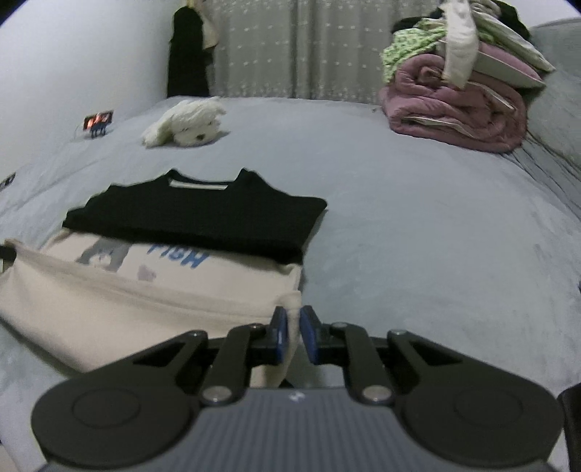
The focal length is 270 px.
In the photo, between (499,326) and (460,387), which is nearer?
(460,387)

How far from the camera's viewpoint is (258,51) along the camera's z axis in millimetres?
1914

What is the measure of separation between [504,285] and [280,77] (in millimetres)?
2417

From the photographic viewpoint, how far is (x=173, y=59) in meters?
1.878

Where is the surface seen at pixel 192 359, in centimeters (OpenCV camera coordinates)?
(-3.2, 3.3, 7.3)

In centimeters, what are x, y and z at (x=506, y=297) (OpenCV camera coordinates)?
(22.2, 4.9, 21.9)

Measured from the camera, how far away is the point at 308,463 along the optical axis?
36 millimetres

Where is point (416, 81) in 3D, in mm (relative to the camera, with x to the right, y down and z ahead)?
(389, -551, 690)

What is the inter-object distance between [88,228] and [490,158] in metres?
0.960

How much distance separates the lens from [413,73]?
2.225ft

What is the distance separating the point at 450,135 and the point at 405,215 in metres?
0.597

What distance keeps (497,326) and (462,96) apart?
30.93 inches

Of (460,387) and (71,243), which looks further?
(71,243)

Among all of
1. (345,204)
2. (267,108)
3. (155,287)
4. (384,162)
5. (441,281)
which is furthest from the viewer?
(267,108)

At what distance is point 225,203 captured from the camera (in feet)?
1.056

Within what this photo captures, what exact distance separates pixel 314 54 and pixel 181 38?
1.243m

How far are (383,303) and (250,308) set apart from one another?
11.6 centimetres

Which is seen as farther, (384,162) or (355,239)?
(384,162)

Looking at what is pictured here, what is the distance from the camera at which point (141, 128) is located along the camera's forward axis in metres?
0.845

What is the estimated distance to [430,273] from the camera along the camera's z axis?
0.252m

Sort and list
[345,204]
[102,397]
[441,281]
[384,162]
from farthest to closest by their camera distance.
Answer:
1. [384,162]
2. [345,204]
3. [441,281]
4. [102,397]

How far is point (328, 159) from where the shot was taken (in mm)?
507

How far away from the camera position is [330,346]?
9.0cm
